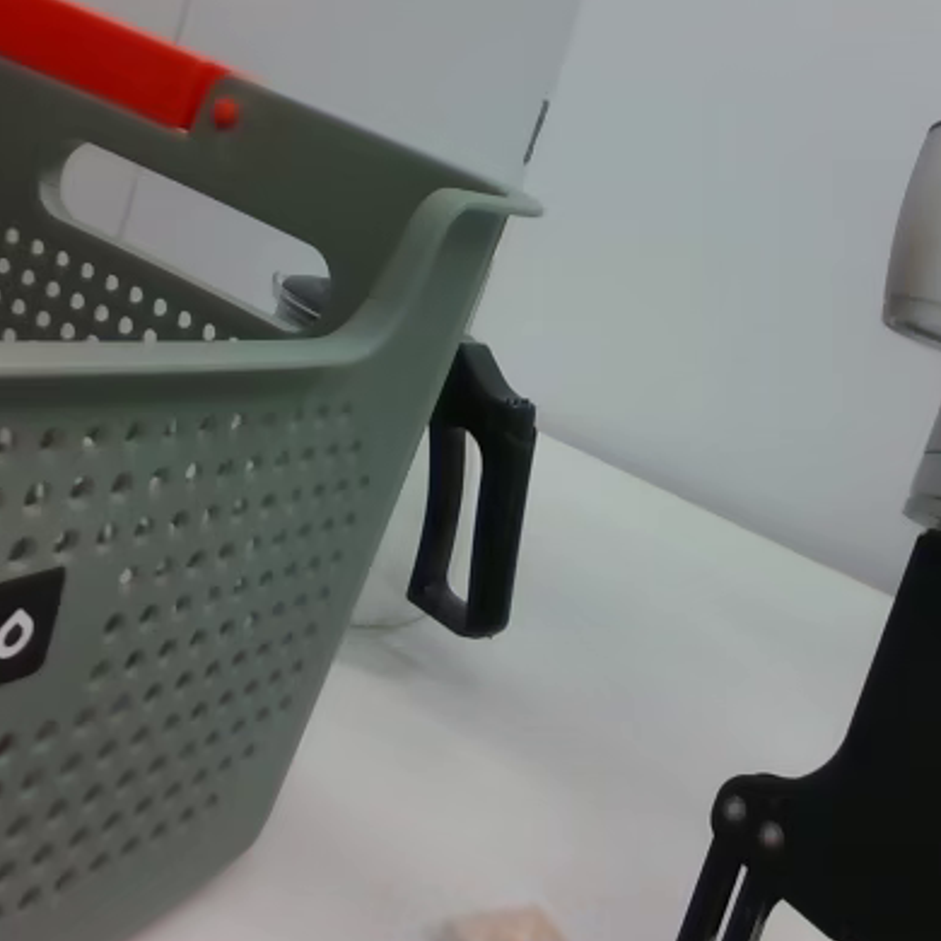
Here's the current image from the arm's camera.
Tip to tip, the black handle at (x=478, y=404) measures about 10.4 centimeters.
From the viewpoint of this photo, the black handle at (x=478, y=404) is 53.5 centimeters away.
